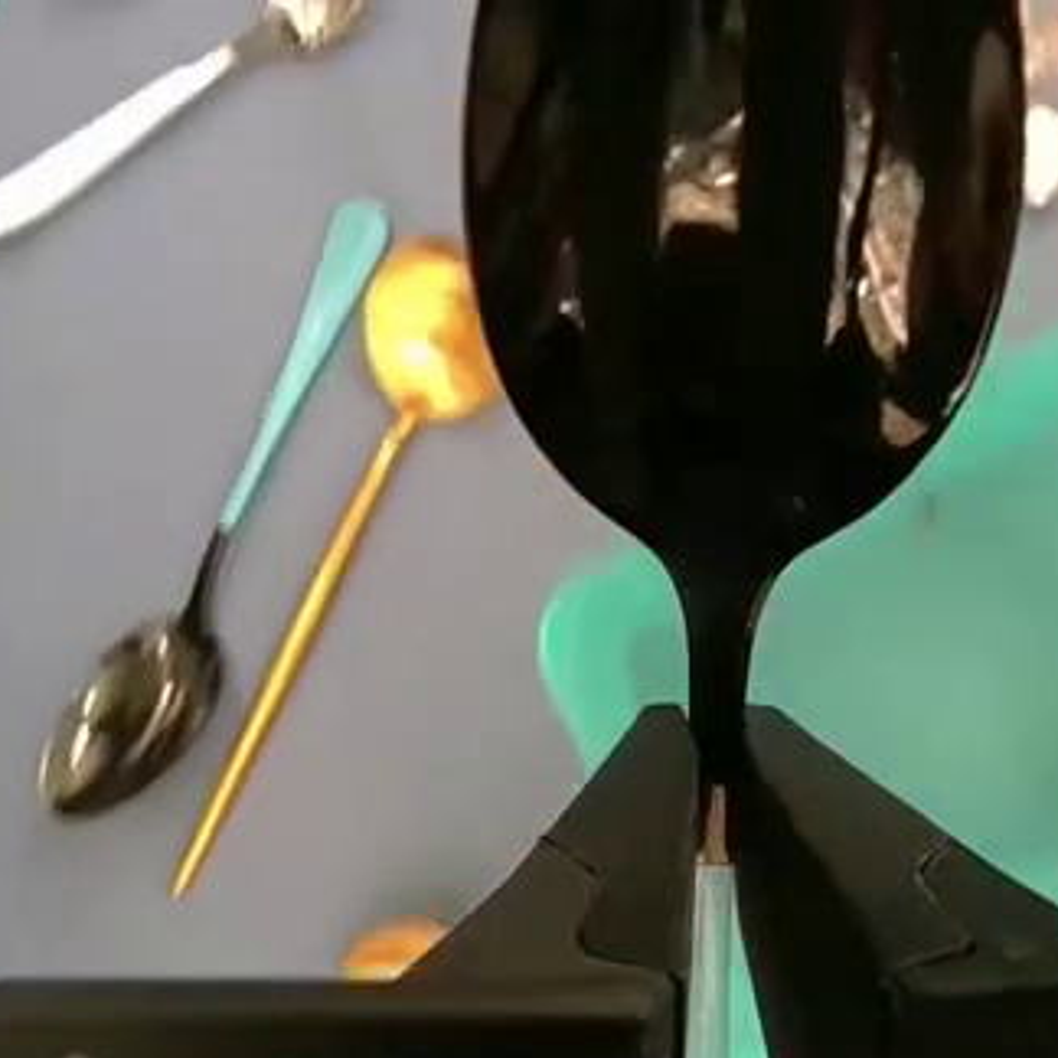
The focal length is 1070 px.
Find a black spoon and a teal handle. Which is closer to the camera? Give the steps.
Black spoon: pixel (684, 125), depth: about 8.3 cm
Teal handle: pixel (357, 240), depth: about 33.1 cm
Depths: 8.3 < 33.1
Closer to the camera: black spoon
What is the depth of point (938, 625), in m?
0.297
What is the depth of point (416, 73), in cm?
33.8
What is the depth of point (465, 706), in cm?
31.1
